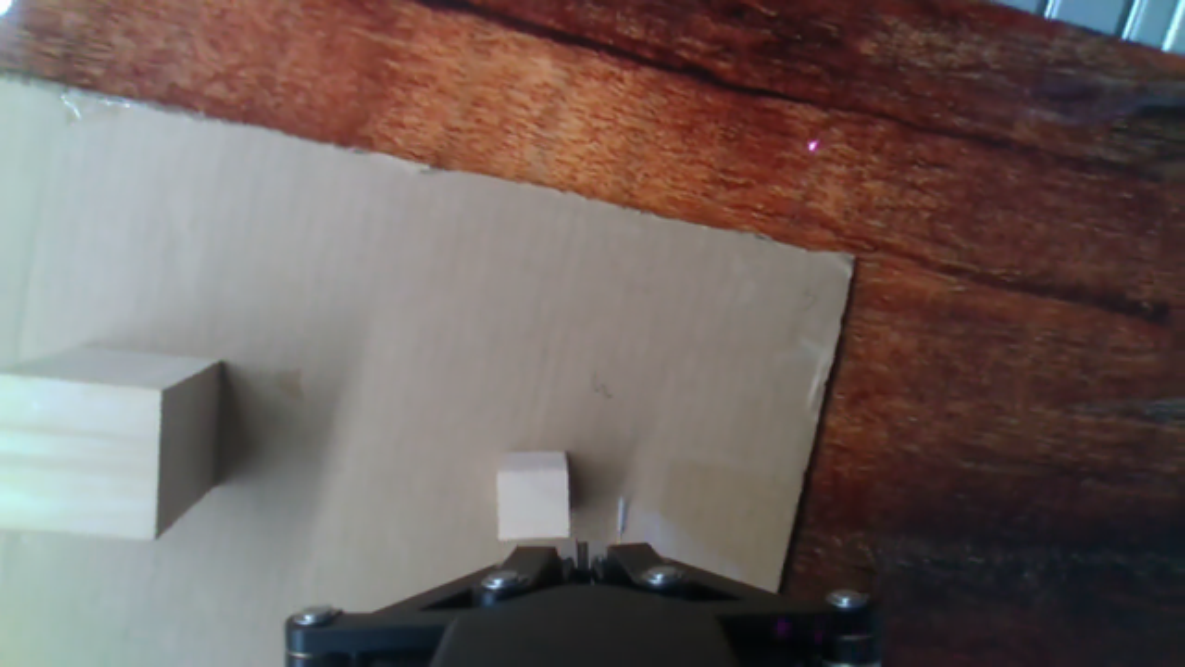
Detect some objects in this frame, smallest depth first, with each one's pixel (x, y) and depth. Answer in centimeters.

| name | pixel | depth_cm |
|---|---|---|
| large wooden block | [93, 441] | 30.2 |
| small wooden cube | [534, 495] | 34.7 |
| brown cardboard sheet | [384, 328] | 36.5 |

